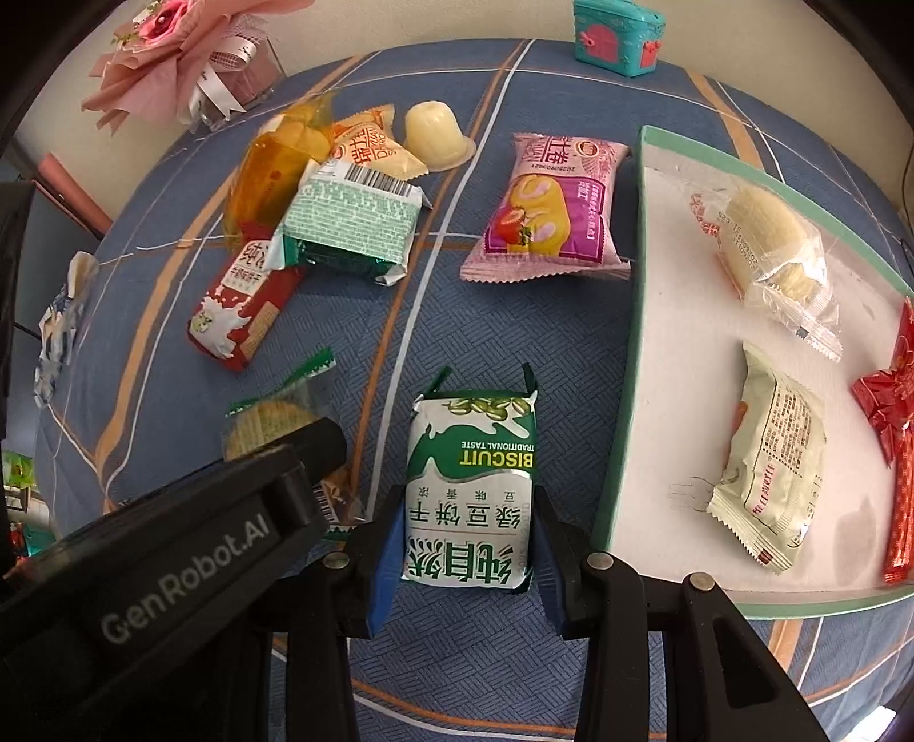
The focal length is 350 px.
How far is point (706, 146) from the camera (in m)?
0.125
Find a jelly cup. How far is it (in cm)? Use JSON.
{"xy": [434, 128], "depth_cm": 15.6}
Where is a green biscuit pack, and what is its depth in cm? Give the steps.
Position in the image: (471, 485)
Edge pixels: (406, 472), (532, 478)
Span in the image = sqrt((532 - 406)^2 + (478 - 472)^2) = 126 px
Physical span ≈ 3.8 cm
Depth = focal length * physical span / span in the image = 350 * 3.8 / 126 = 10.6 cm
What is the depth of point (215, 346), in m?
0.138
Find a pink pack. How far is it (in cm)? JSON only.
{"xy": [551, 208], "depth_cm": 11.7}
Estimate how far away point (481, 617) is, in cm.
11.2
